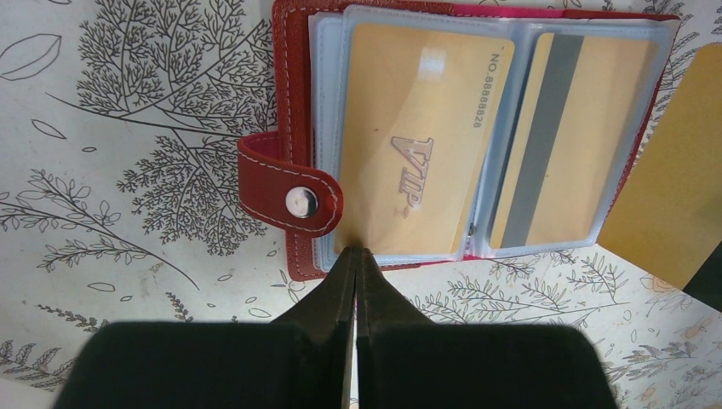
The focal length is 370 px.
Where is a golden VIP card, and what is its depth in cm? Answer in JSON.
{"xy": [427, 74], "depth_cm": 11.8}
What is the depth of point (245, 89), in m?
0.119
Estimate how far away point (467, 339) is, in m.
0.033
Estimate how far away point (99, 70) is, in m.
0.107
